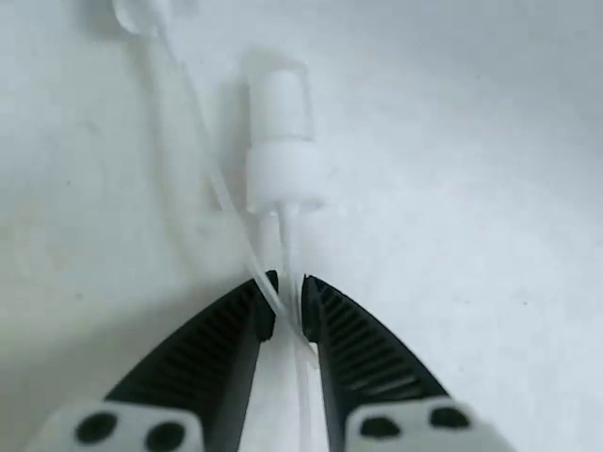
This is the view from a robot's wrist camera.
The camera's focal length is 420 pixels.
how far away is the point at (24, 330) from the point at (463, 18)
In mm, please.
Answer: 191 millimetres
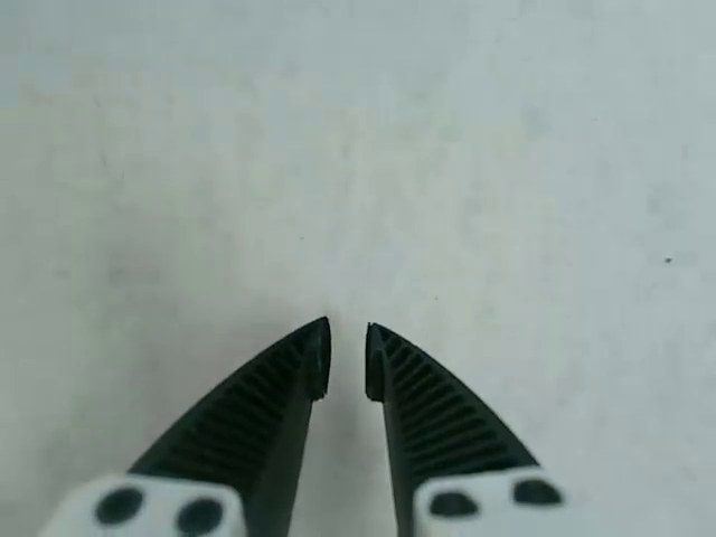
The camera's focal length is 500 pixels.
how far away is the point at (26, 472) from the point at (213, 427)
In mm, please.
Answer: 104 millimetres
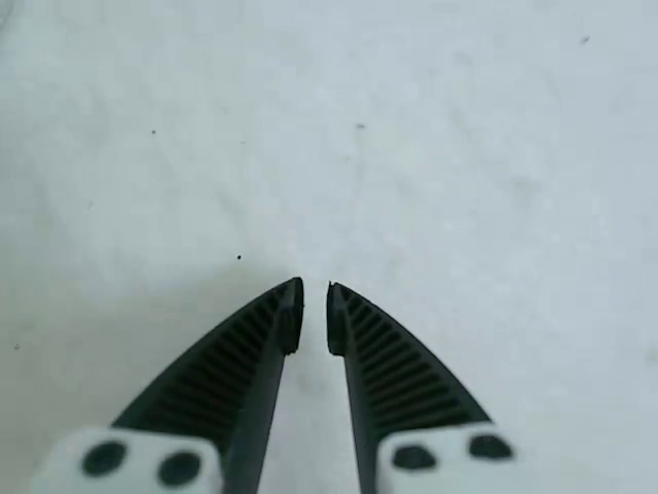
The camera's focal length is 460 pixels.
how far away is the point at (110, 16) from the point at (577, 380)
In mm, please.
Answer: 190 millimetres
